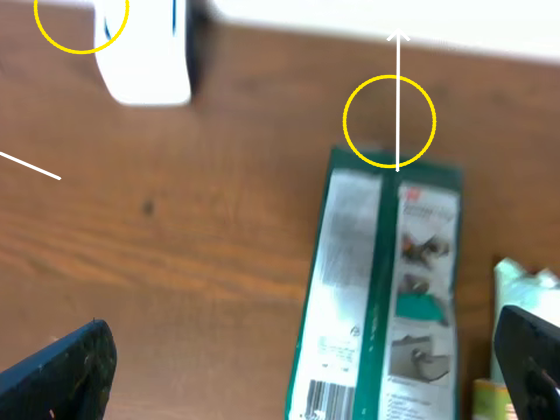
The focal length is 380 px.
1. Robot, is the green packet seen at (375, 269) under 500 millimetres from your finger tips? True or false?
true
